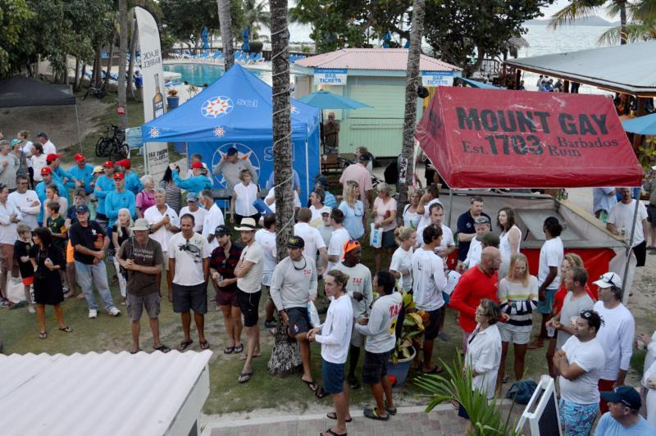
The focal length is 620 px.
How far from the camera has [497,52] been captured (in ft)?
81.3

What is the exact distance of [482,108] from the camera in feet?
26.7

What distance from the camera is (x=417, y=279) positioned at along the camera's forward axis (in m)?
6.79

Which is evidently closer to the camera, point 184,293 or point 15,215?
point 184,293

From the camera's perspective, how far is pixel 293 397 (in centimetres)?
665

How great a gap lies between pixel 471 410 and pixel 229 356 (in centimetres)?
388

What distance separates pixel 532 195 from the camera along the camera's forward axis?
35.2ft

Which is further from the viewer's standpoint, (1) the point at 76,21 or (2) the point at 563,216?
(1) the point at 76,21

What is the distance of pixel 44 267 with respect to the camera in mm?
7977

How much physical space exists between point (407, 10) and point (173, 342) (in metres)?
18.8

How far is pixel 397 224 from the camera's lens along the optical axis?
33.4ft

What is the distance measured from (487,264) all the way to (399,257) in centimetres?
117

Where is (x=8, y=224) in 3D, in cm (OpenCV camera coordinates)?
(-468, 9, 912)

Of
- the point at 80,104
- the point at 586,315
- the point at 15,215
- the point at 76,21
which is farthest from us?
the point at 80,104

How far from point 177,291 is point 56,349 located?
1846mm

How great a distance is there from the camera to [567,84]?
21188mm

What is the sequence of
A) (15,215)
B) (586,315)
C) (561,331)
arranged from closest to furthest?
1. (586,315)
2. (561,331)
3. (15,215)

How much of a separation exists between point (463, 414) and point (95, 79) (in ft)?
103

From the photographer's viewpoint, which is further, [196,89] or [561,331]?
[196,89]

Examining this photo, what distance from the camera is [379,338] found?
19.4 ft

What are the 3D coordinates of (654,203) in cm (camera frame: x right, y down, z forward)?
(564, -25, 1073)

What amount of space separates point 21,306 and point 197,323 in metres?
3.27

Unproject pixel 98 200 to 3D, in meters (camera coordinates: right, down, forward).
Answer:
(-3.59, -0.28, 9.74)
